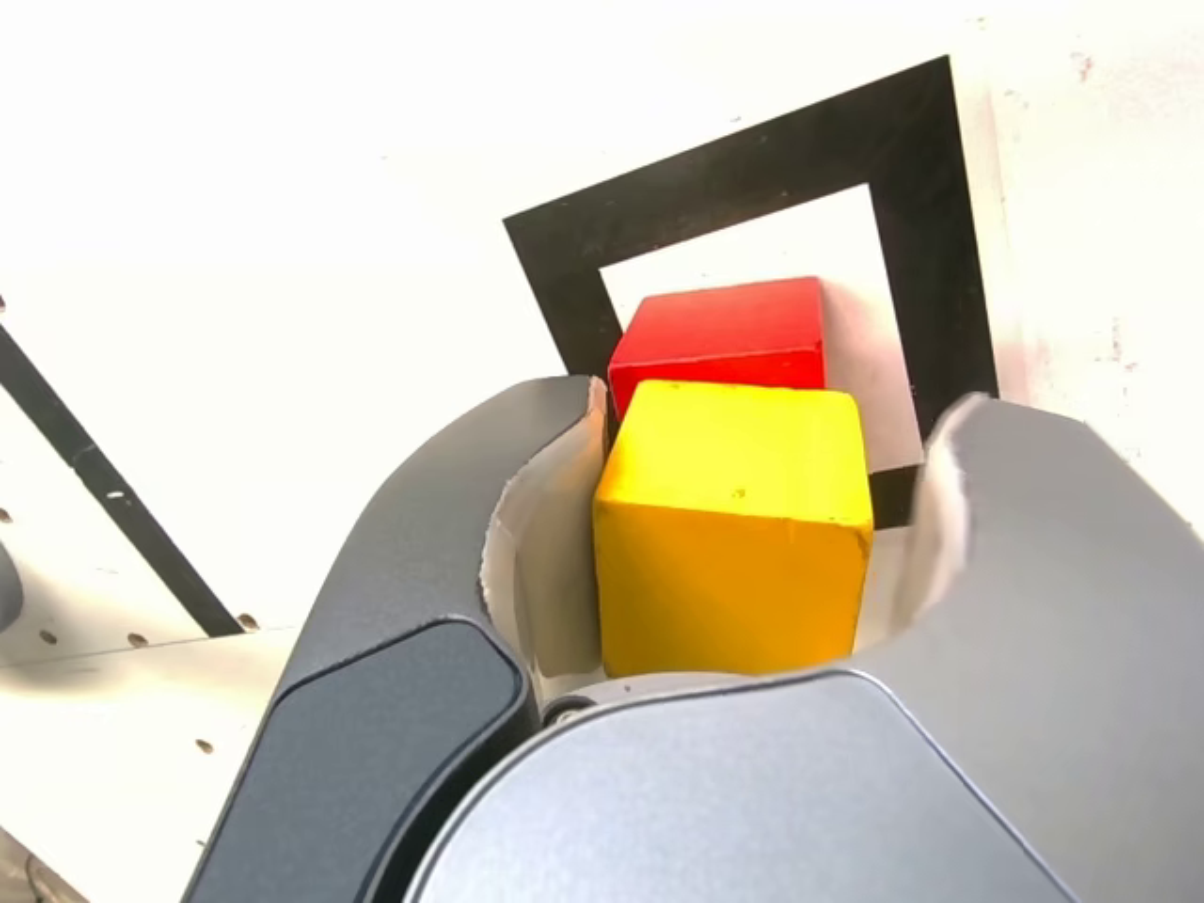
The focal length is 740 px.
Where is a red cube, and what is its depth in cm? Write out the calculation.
Position in the image: (755, 333)
Endpoints: (612, 359), (821, 330)
Apparent span = sqrt((821 - 612)^2 + (359 - 330)^2) = 211 px
Real span ≈ 4.0 cm
Depth = focal length * real span / apparent span = 740 * 4.0 / 211 = 14.0 cm
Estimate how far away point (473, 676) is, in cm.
6.8
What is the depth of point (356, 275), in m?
0.190
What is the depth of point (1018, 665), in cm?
6.1
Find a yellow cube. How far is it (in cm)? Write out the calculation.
Position in the image: (734, 516)
Endpoints: (595, 529), (872, 522)
Apparent span = sqrt((872 - 595)^2 + (529 - 522)^2) = 277 px
Real span ≈ 3.9 cm
Depth = focal length * real span / apparent span = 740 * 3.9 / 277 = 10.4 cm
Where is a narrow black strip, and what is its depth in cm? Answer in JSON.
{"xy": [132, 512], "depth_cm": 26.1}
